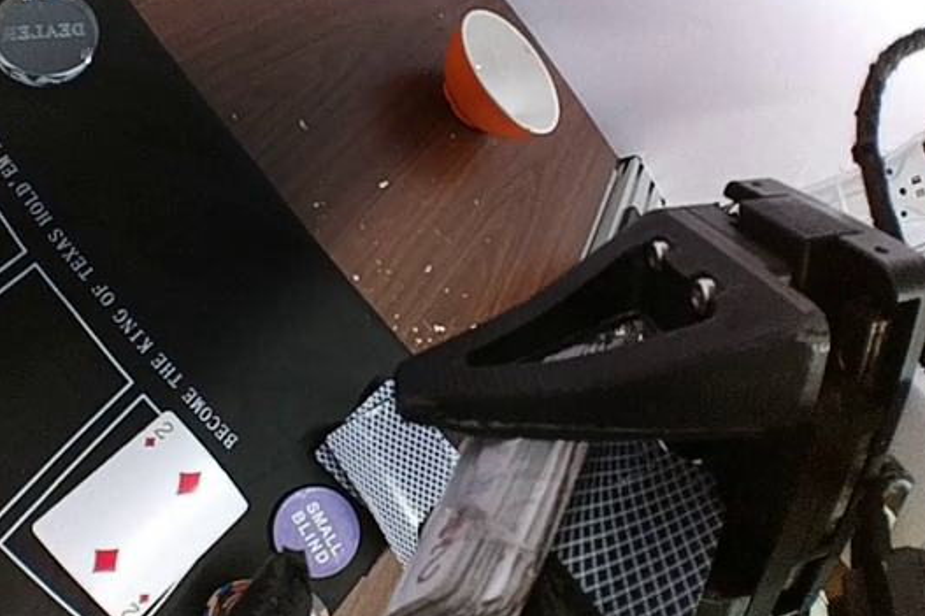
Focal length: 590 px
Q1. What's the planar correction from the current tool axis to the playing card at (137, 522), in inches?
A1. 4.7 to the left; 4.1 down

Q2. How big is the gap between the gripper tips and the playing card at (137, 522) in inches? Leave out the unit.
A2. 7.2

